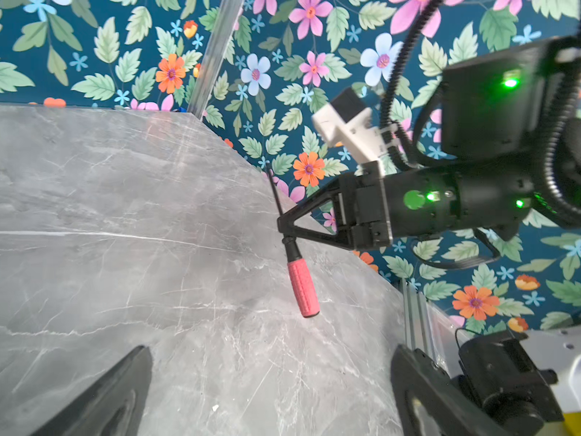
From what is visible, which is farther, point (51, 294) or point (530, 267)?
point (530, 267)

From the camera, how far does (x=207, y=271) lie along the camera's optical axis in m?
0.32

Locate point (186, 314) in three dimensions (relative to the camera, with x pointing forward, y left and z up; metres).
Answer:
(0.267, 0.118, -0.101)

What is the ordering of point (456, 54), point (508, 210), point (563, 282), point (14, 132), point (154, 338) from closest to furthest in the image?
point (508, 210) → point (154, 338) → point (14, 132) → point (456, 54) → point (563, 282)

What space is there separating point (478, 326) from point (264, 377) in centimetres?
59.8

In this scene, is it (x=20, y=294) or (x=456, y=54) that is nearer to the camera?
(x=20, y=294)

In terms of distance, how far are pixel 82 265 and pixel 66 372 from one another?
0.328ft

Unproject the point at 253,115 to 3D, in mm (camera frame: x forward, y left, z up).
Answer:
(629, 100, 248)

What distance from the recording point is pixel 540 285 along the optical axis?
540 mm

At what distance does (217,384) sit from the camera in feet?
0.77

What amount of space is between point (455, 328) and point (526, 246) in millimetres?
225

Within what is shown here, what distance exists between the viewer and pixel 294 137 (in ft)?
1.99

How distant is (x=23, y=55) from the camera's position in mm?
337

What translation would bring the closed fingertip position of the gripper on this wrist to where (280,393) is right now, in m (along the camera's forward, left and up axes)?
(0.171, 0.005, -0.128)

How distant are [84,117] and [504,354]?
0.69m

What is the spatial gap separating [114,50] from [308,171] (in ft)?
1.48

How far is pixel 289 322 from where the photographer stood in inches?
13.41

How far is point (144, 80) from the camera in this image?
51.7 cm

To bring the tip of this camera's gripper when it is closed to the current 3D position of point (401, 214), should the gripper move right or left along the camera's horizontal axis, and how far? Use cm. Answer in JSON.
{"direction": "right", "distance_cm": 9.5}

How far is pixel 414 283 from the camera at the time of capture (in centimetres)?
64.2

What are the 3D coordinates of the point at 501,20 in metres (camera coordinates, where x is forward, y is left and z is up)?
(0.426, -0.346, 0.304)

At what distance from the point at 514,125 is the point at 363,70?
1.345 ft

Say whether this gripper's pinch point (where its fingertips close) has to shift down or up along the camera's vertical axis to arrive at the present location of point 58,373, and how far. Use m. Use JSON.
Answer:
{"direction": "down", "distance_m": 0.062}

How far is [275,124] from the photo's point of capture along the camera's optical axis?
61.5cm

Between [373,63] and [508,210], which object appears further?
[373,63]

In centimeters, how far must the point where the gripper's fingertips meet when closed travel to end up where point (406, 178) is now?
17.0

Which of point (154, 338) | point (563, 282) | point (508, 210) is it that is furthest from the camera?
point (563, 282)
